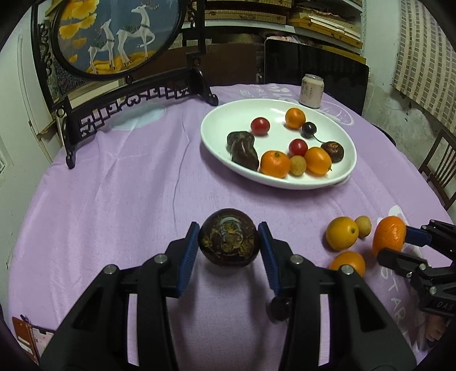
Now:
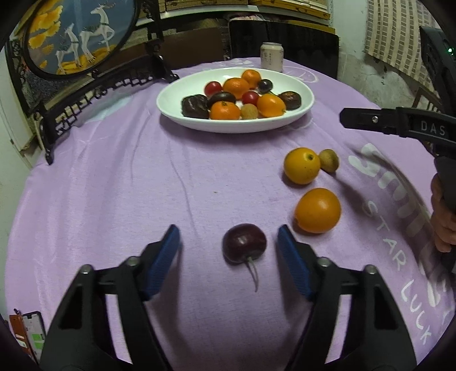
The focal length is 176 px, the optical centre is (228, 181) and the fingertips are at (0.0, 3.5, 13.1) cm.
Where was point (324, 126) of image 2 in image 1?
[360, 182]
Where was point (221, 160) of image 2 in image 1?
[268, 216]
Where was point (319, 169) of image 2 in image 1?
[356, 238]
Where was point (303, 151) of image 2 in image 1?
[347, 223]
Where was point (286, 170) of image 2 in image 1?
[328, 237]
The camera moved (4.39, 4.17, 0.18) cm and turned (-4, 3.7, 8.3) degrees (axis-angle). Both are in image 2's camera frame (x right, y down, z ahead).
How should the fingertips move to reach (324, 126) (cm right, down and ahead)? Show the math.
In image 1: (360, 182)
Lens distortion: too large to triangulate
Depth ~ 22.8 cm
Right of the camera ~ 14.6 cm
Down from the camera ~ -8.2 cm
From the fingertips = (right, down, depth) - fingertips = (14.6, -8.2, 22.8) - (0.0, 3.5, 13.1) = (14.6, -11.7, 9.7) cm
Would closing now pinch that exact spot? no
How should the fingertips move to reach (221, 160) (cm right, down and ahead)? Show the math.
In image 1: (268, 216)
Lens distortion: small
With the camera's turn undone = (268, 216) rotated by (4, -3.7, -8.3) degrees = (260, 198)
Disparity in x = 260 - 221 = 39 px
Pixels from centre = 260 - 228 = 32 px
Depth = (focal length * move right - pixels from centre * move ahead) / disparity = (176 * 4.39 - 32 * 0.18) / 39 = (772.64 - 5.76) / 39 = 766.88 / 39 = 19.7 cm
Right of the camera = (x - centre x) * depth / focal length = (221 - 228) * 19.7 / 176 = -0.8 cm
Down from the camera = (y - centre y) * depth / focal length = (160 - 181) * 19.7 / 176 = -2.4 cm
From the fingertips = (right, down, depth) - fingertips = (-0.8, -2.4, 19.7) - (0.0, 3.5, 13.1) = (-0.8, -5.9, 6.6) cm
Would closing now pinch that exact spot? no
